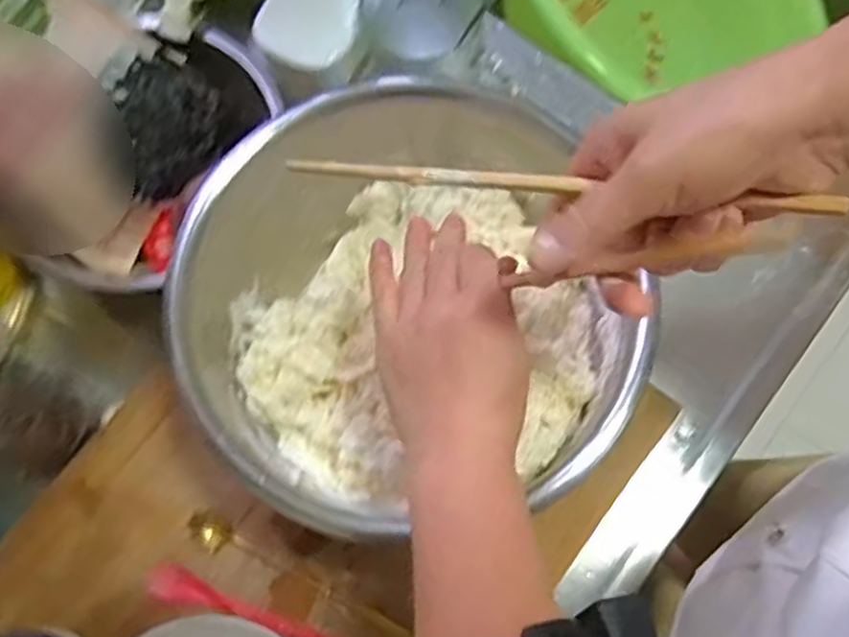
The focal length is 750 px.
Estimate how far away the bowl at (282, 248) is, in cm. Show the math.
Edges: (164, 317), (658, 317)
True size ≈ 32.9 cm
Size in pixels = 658 - 164 = 494 px
Depth = focal length * true size / size in pixels = 750 * 32.9 / 494 = 49.9 cm
